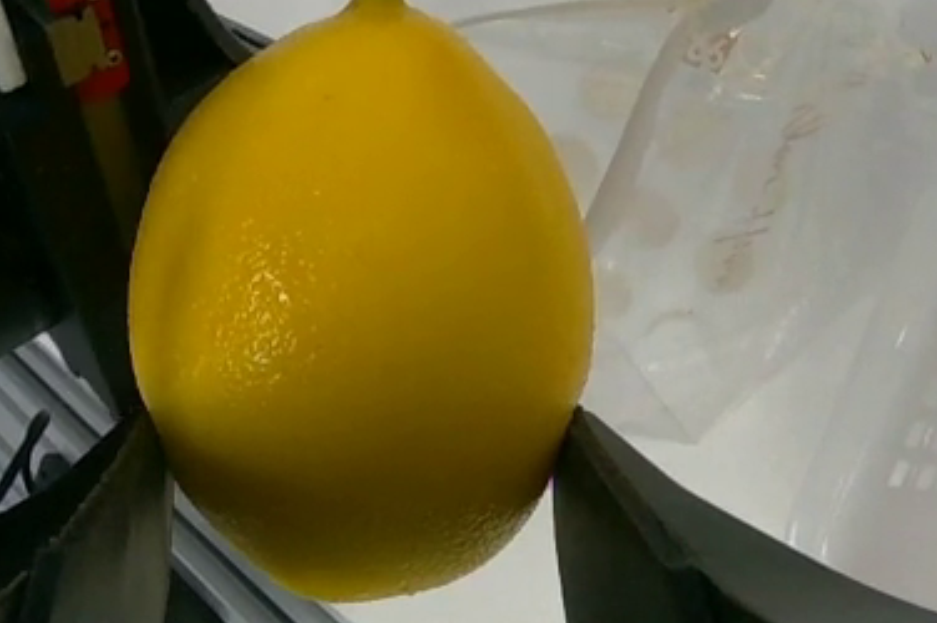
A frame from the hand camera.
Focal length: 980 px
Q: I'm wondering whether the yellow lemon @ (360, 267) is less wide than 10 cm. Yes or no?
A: yes
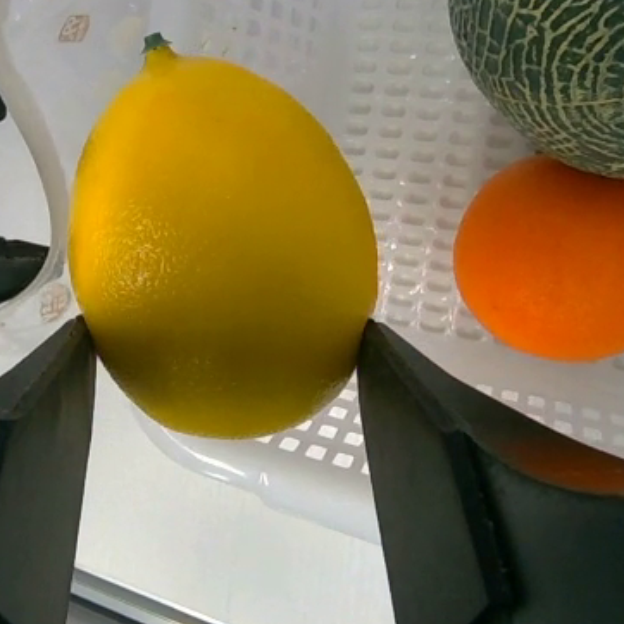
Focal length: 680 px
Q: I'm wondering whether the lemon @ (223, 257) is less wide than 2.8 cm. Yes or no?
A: no
